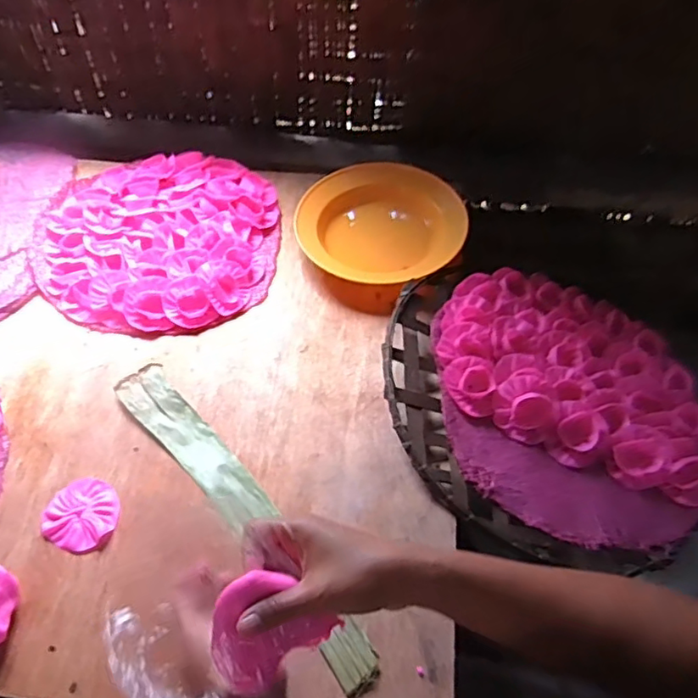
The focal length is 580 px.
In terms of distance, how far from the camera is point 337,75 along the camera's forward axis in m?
0.951

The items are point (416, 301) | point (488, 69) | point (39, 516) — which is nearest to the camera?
point (39, 516)

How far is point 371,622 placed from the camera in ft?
1.641

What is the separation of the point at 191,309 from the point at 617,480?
20.92 inches

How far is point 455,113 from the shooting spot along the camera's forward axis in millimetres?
983

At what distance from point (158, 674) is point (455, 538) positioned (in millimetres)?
312

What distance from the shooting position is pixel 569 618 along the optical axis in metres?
0.357

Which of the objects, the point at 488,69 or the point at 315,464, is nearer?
the point at 315,464

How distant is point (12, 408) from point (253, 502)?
0.302 meters

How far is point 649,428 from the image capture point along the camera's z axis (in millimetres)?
666

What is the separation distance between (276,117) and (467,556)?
33.44 inches

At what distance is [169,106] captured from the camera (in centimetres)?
104.0

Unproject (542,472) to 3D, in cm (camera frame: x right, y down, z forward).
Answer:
(20.5, 13.8, 62.9)

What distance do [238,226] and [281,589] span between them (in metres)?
0.559

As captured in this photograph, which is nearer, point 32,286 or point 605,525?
point 605,525

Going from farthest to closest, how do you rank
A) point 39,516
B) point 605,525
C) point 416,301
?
point 416,301, point 605,525, point 39,516

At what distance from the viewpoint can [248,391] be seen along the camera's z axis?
2.204ft

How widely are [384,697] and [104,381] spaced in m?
0.459

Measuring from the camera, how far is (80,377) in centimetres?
66.8

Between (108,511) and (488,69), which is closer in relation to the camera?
(108,511)

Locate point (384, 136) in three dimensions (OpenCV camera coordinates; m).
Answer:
(0.051, -0.327, 1.006)

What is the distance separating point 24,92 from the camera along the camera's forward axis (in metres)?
1.049

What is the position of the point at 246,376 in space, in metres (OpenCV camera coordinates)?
(-0.123, 0.037, 0.683)
